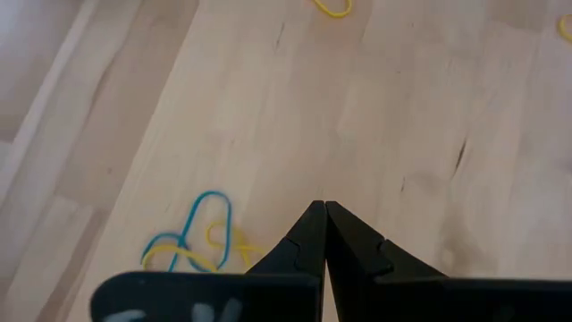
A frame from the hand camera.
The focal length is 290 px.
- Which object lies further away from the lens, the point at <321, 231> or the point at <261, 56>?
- the point at <261, 56>
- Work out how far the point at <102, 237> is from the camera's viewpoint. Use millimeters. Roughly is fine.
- 207mm
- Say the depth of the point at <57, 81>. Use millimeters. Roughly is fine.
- 228mm
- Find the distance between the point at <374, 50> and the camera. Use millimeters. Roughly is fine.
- 237mm
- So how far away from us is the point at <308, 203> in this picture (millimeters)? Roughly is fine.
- 213mm
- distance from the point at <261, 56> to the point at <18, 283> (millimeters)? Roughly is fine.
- 241mm
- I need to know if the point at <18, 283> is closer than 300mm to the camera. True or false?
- true
